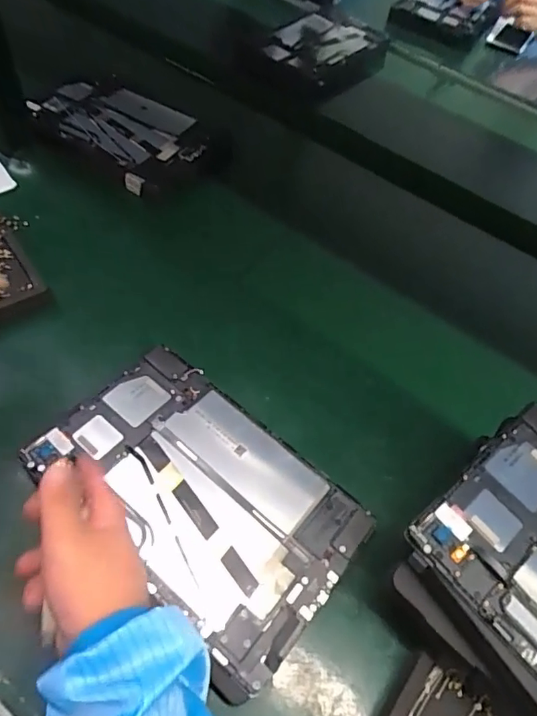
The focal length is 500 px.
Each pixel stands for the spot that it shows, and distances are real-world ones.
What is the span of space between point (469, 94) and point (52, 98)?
0.664 meters

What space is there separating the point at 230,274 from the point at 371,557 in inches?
14.13

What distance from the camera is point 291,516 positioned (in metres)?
0.385

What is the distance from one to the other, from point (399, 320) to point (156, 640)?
1.325ft

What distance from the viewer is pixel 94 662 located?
0.248 meters

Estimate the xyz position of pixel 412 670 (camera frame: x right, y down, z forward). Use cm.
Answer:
(10.0, 21.7, 34.9)

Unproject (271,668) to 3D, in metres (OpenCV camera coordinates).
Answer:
(0.002, 0.205, 0.331)

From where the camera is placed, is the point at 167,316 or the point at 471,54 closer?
the point at 167,316

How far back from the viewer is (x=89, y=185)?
610 mm

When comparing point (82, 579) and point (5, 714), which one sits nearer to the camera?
point (82, 579)

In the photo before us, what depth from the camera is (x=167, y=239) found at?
62.0 cm

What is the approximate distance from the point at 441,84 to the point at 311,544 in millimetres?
931

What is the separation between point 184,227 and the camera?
0.633 m

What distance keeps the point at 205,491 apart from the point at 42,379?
199 millimetres

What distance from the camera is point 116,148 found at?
2.084 feet

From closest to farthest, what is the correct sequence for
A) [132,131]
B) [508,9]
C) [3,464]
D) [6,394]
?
[3,464]
[6,394]
[132,131]
[508,9]

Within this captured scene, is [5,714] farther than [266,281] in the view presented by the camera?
No

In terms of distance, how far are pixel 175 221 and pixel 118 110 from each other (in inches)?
7.51

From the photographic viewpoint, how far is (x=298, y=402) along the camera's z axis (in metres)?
0.484

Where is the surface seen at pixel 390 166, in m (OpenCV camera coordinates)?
(0.176, -0.275, 0.722)

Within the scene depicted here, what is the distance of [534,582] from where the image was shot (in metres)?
0.304

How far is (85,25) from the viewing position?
924mm

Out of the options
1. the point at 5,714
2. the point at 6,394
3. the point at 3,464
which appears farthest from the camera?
the point at 6,394
